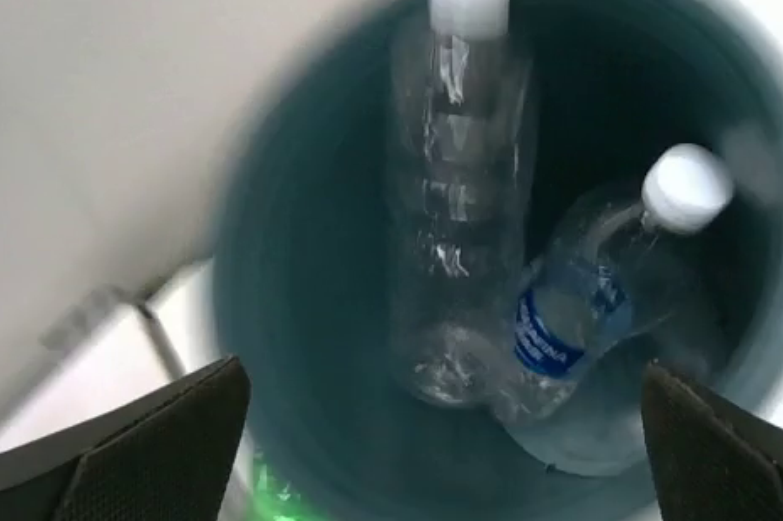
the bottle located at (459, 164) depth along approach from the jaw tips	0.153 m
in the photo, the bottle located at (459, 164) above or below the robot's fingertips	above
